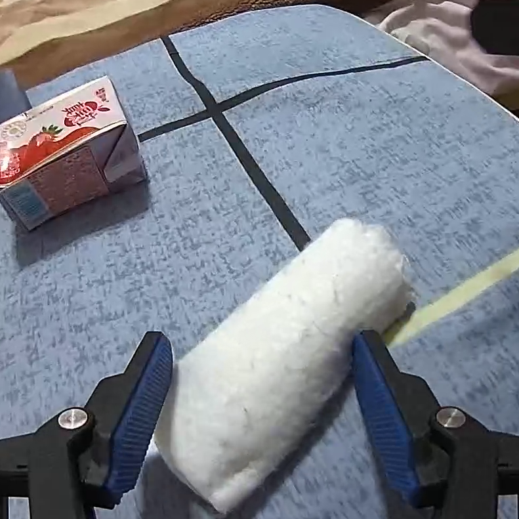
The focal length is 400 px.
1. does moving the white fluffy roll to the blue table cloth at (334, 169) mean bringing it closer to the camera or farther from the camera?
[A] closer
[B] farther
[B] farther
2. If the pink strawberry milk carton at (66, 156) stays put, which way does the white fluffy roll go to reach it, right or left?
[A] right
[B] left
[B] left
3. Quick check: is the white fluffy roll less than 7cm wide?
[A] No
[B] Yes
[B] Yes
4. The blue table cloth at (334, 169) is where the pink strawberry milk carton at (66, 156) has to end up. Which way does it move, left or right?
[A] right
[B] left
[A] right
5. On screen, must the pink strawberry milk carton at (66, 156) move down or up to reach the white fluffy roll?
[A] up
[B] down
[B] down
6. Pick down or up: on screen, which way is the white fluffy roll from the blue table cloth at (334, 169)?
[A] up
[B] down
[B] down
